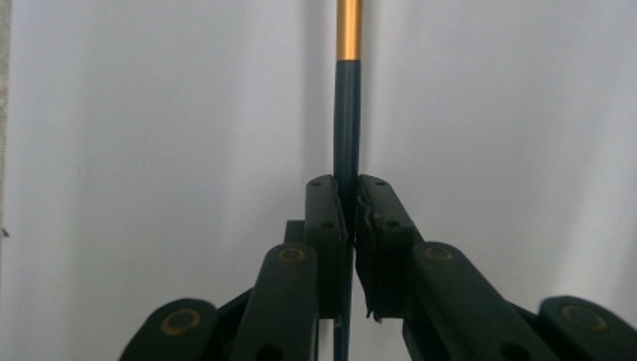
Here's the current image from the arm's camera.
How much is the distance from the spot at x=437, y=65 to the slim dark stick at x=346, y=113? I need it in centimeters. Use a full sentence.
The estimated distance from the slim dark stick at x=346, y=113 to the spot at x=437, y=65 is 4.6 cm.
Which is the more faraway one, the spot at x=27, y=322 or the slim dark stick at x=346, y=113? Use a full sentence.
Out of the spot at x=27, y=322 and the slim dark stick at x=346, y=113, the one further from the camera is the spot at x=27, y=322.
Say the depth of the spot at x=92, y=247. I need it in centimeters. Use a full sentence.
The spot at x=92, y=247 appears at a camera distance of 12.4 cm.
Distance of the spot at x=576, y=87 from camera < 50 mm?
no
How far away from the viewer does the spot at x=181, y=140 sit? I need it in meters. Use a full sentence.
The estimated depth of the spot at x=181, y=140 from the camera is 0.116 m.
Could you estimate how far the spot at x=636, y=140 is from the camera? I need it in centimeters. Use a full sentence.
The spot at x=636, y=140 lies at roughly 11.5 cm from the camera.
